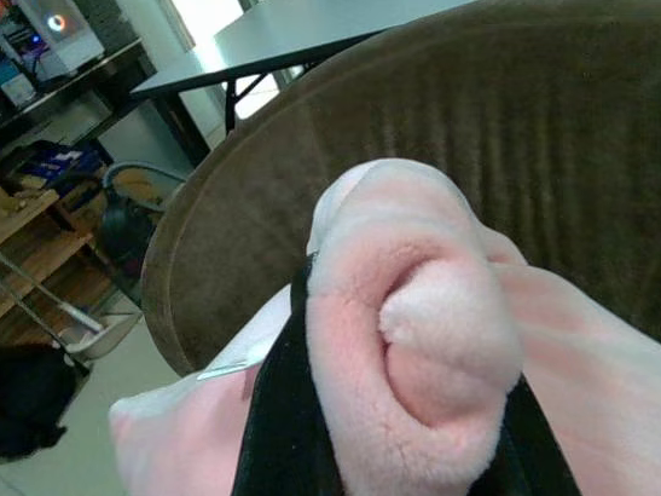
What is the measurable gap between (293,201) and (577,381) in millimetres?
552

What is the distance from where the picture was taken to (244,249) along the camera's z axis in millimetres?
642

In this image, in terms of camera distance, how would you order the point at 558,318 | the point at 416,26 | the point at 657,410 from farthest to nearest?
the point at 416,26, the point at 558,318, the point at 657,410

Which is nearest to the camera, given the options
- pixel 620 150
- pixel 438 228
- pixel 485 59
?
pixel 438 228

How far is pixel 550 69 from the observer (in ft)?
1.555

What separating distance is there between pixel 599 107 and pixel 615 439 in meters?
0.434

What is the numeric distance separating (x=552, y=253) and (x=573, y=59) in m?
0.192

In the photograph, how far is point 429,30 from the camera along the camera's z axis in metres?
0.571

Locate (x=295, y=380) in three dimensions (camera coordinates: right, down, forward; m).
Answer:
(-0.005, 0.017, 0.064)

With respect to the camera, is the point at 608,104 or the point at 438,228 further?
the point at 608,104

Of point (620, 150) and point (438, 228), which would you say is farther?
point (620, 150)

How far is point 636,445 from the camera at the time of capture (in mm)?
93

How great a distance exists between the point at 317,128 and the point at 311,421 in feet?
1.950

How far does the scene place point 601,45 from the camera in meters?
0.445

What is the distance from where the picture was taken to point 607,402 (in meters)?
0.100

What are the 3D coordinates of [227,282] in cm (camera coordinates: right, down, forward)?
(-13.3, 4.5, 64.0)

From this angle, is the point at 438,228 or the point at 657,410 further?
the point at 657,410

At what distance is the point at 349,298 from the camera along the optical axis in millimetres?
62

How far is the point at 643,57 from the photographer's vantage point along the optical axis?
1.378 feet

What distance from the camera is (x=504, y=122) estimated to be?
0.509 m

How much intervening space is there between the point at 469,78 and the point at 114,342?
1.455 m

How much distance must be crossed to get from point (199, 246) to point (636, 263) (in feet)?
1.593

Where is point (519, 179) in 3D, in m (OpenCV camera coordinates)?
(0.197, -0.071, 0.511)
